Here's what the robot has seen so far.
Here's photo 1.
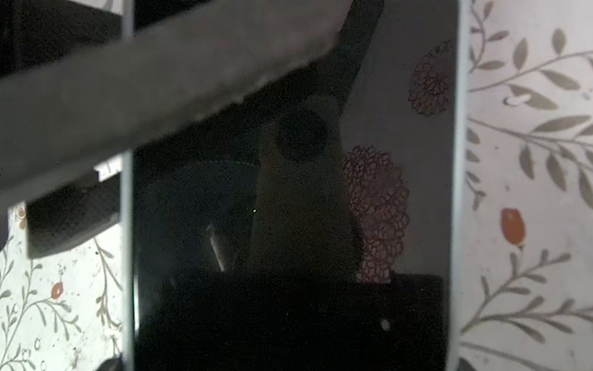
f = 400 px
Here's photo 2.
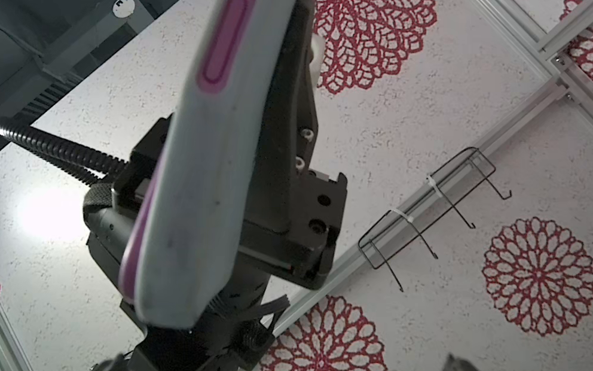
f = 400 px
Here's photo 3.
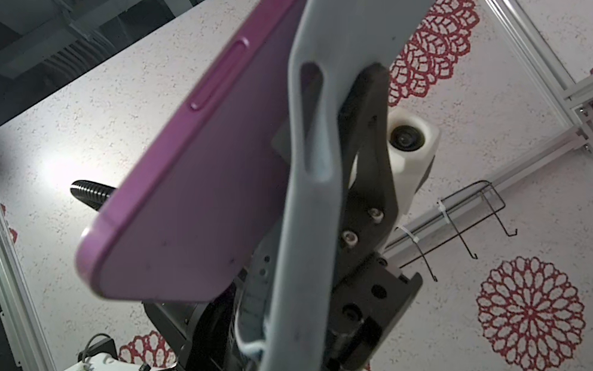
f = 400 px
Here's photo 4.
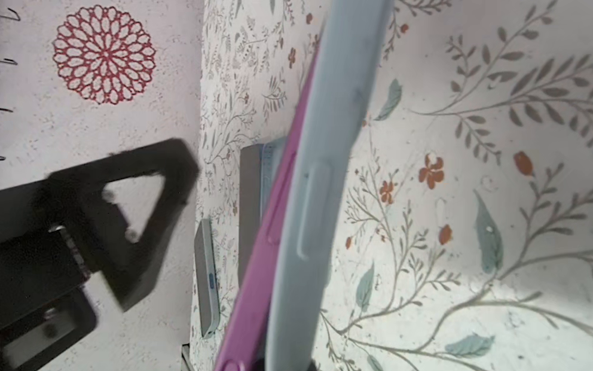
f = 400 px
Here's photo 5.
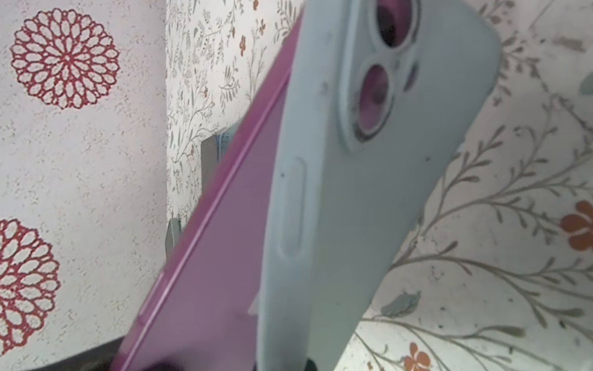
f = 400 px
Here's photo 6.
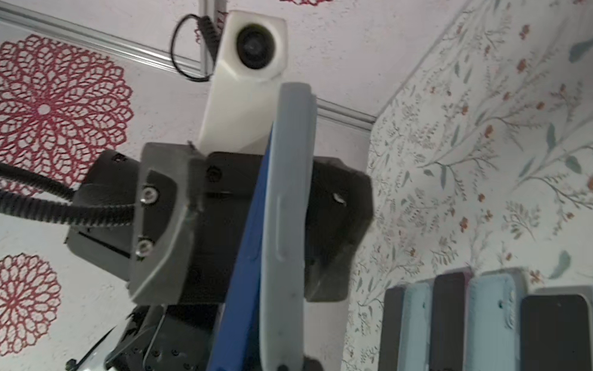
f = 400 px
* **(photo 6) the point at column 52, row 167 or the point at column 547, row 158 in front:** the point at column 547, row 158
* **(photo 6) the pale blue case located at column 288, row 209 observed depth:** 0.107 m
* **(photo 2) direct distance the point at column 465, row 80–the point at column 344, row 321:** 0.443 m
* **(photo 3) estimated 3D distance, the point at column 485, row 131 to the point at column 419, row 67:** 0.159 m
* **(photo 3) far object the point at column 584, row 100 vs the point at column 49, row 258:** the point at column 49, row 258
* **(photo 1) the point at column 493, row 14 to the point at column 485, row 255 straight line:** 0.069 m
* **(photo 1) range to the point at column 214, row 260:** 0.089 m
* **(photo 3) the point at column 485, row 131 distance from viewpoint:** 0.724 m
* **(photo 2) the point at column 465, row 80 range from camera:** 0.706 m
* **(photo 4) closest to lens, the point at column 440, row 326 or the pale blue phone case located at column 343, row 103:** the pale blue phone case located at column 343, row 103
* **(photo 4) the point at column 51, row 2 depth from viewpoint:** 0.664 m
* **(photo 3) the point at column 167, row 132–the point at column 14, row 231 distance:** 0.876 m
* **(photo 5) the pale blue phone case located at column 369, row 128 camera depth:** 0.087 m
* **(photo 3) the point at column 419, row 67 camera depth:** 0.744 m
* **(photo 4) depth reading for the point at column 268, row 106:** 0.404 m
